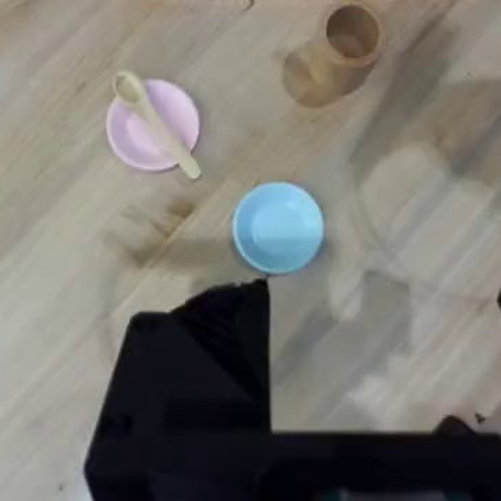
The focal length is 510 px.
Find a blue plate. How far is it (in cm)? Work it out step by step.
Location: (279, 217)
Endpoints: (233, 228), (323, 228)
Span in the image = 323 - 233 = 90 px
Actual span ≈ 7.8 cm
Depth = focal length * actual span / span in the image = 510 * 7.8 / 90 = 44.2 cm
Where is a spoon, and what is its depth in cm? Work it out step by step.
Location: (130, 89)
Endpoints: (117, 73), (199, 176)
Span in the image = sqrt((199 - 117)^2 + (176 - 73)^2) = 132 px
Actual span ≈ 11.2 cm
Depth = focal length * actual span / span in the image = 510 * 11.2 / 132 = 43.3 cm
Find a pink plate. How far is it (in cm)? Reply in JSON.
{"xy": [132, 145], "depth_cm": 43.7}
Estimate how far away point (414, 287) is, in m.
0.454
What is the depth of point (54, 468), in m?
0.419
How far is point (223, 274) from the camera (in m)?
0.440
